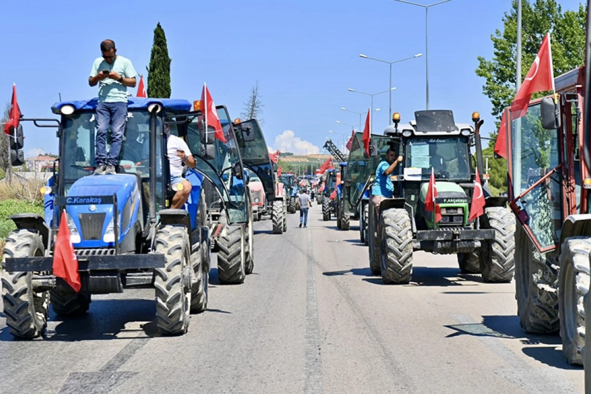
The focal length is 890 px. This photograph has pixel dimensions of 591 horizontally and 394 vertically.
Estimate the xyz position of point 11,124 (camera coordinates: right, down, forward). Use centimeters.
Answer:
(-309, -79, 964)

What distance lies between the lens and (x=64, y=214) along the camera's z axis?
8.55m

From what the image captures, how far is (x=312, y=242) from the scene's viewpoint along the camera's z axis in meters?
25.2

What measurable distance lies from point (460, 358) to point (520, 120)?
9.04ft

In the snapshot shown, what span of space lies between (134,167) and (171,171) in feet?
2.54

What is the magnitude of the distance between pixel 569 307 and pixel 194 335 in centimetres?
392

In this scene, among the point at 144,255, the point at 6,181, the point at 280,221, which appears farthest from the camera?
the point at 6,181

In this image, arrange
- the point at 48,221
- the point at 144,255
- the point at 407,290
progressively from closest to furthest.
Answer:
the point at 144,255 → the point at 48,221 → the point at 407,290

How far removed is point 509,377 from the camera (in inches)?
287

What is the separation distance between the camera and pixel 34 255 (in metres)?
9.12

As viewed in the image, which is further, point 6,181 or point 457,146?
point 6,181

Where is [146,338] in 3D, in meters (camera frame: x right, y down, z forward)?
(-1.56, 1.48, 9.29)

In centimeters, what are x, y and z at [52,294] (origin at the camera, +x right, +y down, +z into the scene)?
(-292, 118, 1067)

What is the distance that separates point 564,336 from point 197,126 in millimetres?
7917

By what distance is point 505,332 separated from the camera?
952 centimetres

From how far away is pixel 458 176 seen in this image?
15.1m

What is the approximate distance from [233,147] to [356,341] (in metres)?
6.27

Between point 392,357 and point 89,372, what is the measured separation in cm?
274

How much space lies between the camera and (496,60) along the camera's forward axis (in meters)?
38.2

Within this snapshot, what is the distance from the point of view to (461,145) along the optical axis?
15.2 meters

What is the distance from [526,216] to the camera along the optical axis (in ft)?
29.9

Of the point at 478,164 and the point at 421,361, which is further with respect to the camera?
the point at 478,164
